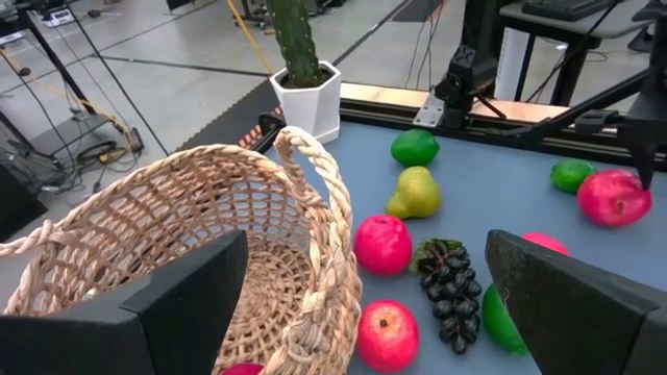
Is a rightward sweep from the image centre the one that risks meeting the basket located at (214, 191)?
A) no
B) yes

A

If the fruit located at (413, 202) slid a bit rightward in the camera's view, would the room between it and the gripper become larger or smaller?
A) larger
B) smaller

A

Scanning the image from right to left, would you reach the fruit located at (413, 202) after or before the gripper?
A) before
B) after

A

